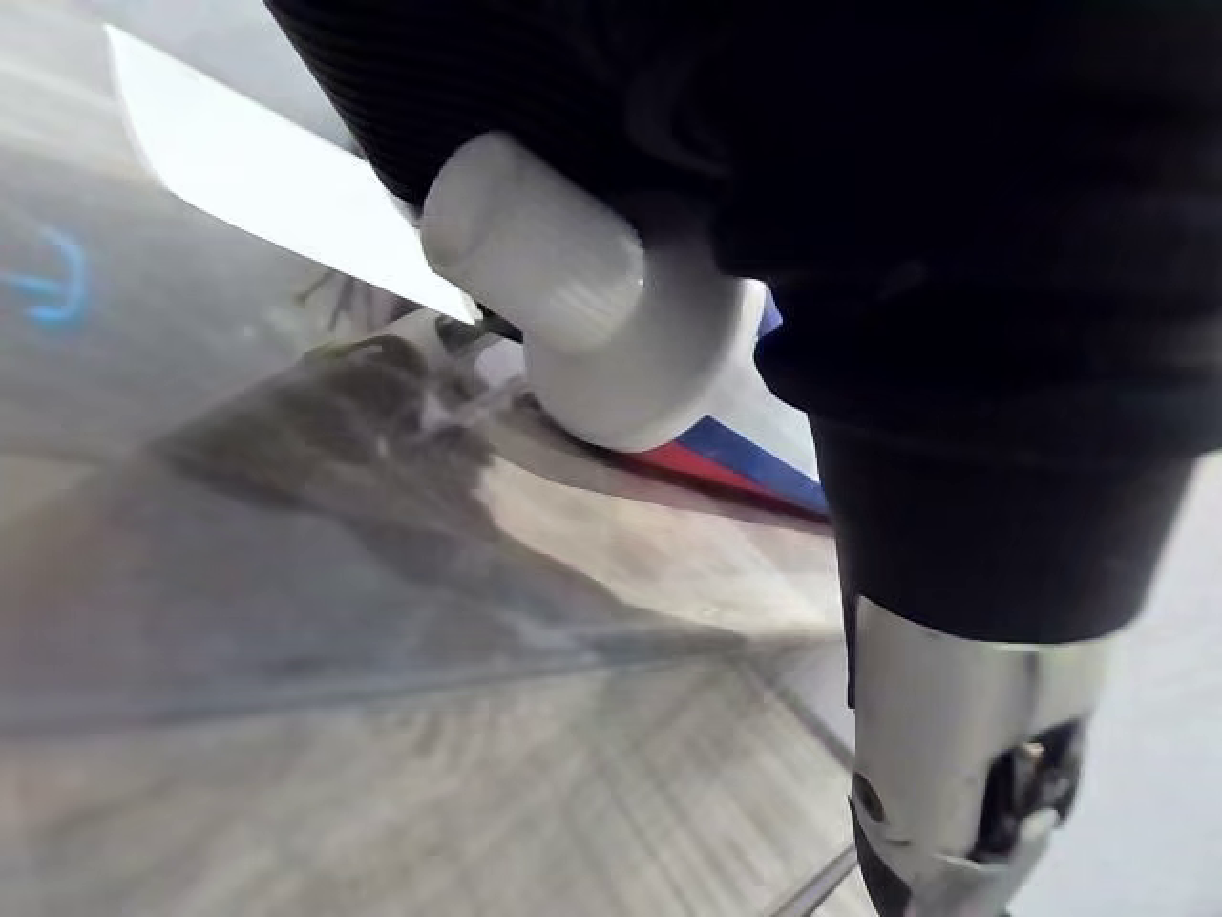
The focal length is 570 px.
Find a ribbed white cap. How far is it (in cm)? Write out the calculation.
Location: (510, 230)
Endpoints: (435, 178), (630, 316)
Size in pixels = √((630 − 435)² + (316 − 178)²) = 239 px
Real size ≈ 2.9 cm
Distance = focal length × real size / size in pixels = 570 × 2.9 / 239 = 6.9 cm
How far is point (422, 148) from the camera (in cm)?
7.5
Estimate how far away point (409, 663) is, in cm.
8.4
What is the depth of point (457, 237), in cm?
7.1
